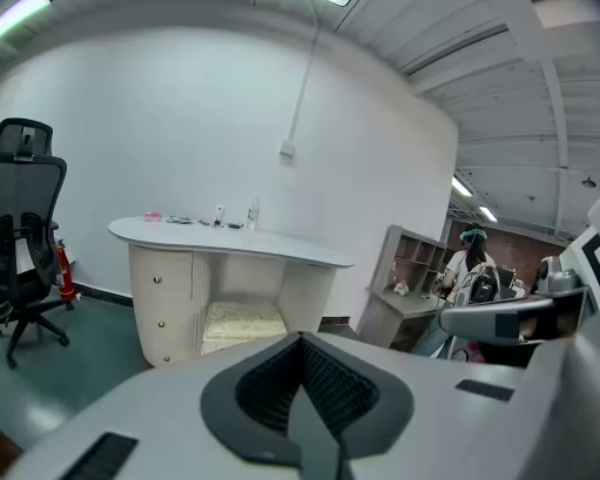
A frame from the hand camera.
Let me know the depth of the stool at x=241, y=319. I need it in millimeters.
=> Around 703 mm.
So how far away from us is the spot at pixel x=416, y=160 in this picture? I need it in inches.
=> Around 57.9 in.
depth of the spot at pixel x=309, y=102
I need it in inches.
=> Around 42.7 in.
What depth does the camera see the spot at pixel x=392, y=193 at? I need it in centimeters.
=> Around 143.7 cm.
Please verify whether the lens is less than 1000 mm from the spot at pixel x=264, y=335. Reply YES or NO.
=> YES.
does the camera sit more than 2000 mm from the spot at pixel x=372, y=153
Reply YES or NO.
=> NO.
